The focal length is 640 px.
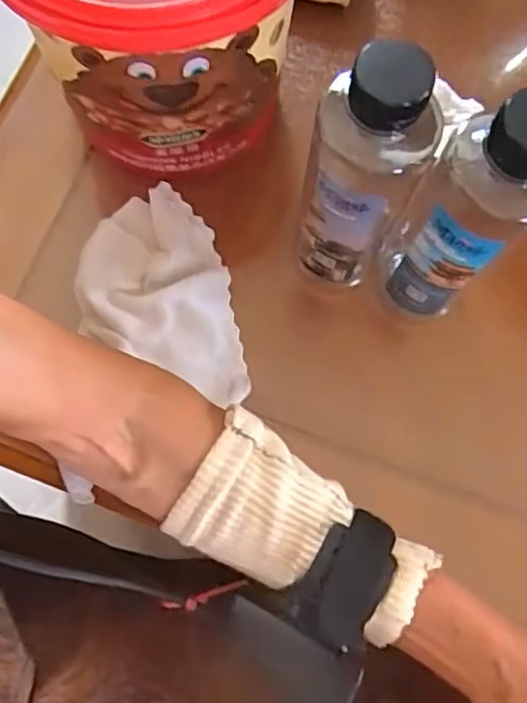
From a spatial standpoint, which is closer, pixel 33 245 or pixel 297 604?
pixel 297 604

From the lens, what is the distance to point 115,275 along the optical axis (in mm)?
378

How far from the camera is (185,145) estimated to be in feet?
1.231

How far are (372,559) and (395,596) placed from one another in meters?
0.018

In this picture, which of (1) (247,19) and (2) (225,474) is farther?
(2) (225,474)

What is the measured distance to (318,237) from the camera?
1.120 feet

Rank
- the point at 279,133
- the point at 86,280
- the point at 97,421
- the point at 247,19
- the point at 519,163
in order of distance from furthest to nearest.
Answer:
the point at 279,133 > the point at 86,280 > the point at 97,421 > the point at 247,19 > the point at 519,163

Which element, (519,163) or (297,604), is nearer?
(519,163)

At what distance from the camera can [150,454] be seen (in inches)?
12.58

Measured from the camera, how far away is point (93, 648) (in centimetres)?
40.0

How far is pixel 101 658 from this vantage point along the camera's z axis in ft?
1.307

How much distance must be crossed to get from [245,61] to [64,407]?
19.6 cm

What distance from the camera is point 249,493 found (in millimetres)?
316

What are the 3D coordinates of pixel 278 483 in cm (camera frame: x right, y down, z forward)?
(0.7, 6.3, 31.7)

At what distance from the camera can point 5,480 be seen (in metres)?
0.666

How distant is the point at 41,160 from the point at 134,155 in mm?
86

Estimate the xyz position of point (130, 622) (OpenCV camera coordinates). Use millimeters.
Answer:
(-82, 164, 404)

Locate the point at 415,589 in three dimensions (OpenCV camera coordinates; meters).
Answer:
(0.070, 0.109, 0.309)

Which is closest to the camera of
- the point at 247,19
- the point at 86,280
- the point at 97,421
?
the point at 247,19

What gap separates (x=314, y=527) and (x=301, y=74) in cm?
31.4

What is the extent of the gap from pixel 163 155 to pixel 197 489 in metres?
0.202

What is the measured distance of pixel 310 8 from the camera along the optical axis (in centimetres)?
45.8

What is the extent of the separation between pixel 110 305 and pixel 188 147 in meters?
0.106
